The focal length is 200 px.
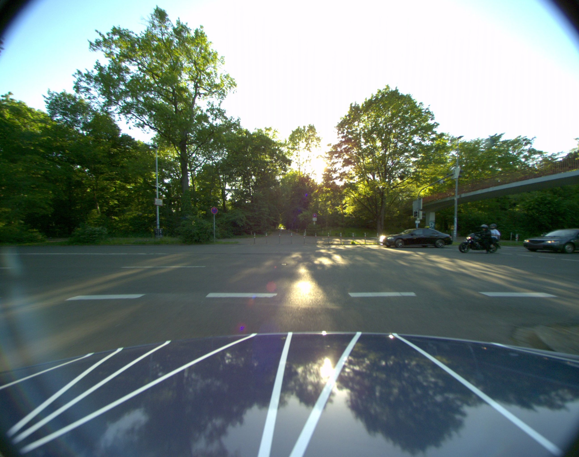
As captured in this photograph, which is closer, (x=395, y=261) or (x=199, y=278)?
(x=199, y=278)

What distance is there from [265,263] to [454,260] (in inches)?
333

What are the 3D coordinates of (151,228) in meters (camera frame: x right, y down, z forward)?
(-18.37, -0.33, 26.77)

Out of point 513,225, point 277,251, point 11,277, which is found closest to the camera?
point 11,277

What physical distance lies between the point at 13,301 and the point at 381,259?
1136 cm

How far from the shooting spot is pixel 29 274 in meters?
6.80

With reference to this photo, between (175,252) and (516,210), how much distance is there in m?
34.7

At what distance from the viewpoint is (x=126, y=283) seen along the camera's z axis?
19.3 feet

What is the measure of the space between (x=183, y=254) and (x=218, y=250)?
2.58 meters

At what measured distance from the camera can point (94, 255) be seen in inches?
416

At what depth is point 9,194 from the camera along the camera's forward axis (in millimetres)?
16980

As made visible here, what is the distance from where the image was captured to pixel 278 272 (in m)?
7.15

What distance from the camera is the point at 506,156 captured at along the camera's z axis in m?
30.0

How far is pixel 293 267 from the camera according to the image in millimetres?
8207

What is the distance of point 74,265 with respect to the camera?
325 inches

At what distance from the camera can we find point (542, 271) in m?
7.17

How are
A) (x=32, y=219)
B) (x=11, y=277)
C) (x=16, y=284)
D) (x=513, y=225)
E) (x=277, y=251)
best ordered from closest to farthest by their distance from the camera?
(x=16, y=284)
(x=11, y=277)
(x=277, y=251)
(x=513, y=225)
(x=32, y=219)

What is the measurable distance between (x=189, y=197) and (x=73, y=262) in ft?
55.4

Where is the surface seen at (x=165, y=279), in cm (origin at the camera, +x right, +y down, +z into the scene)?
(-386, 149, 627)

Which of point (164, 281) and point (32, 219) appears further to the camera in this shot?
point (32, 219)

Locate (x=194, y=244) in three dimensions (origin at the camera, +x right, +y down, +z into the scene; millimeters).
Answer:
(-8392, 1185, 17812)

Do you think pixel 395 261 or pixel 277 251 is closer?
pixel 395 261

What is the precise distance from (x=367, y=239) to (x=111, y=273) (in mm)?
20670
